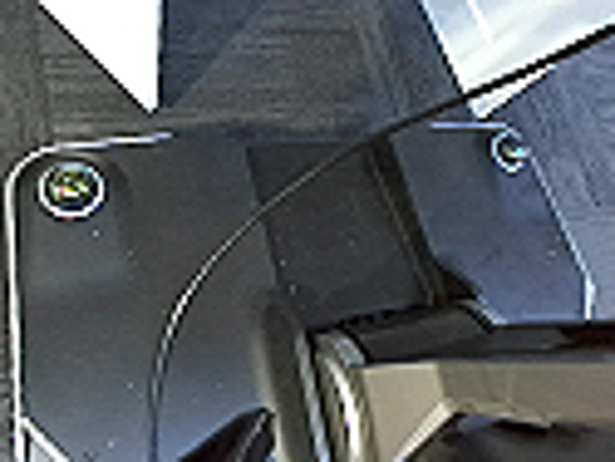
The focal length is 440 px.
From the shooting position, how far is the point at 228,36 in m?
0.841

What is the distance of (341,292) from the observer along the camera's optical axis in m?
0.491

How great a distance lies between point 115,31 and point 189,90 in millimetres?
217

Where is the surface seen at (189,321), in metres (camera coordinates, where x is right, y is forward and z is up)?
(-0.108, 0.407, -0.084)

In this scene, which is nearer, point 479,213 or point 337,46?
point 479,213

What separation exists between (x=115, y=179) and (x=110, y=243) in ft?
0.220

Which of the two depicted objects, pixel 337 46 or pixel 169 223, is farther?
pixel 337 46

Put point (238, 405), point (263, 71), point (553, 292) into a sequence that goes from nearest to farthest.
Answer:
point (238, 405) < point (553, 292) < point (263, 71)

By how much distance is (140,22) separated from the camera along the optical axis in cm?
51.6

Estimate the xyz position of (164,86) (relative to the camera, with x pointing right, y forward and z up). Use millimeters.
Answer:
(-244, 771, 249)

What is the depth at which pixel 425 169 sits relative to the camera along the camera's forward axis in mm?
570

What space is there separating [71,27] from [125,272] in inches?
17.80

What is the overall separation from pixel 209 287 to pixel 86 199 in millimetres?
137

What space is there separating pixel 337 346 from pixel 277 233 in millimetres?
181

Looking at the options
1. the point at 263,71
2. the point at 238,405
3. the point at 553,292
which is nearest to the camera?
the point at 238,405

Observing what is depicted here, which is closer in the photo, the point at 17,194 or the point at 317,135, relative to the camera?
the point at 17,194

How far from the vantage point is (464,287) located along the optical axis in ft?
1.678

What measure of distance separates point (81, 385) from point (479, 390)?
0.309 metres

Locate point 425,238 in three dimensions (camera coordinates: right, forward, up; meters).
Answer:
(0.143, 0.526, -0.009)

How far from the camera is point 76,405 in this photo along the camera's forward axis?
13.96 inches

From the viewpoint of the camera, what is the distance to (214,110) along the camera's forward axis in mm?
790

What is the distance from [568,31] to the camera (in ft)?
2.249

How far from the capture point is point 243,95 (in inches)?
32.21
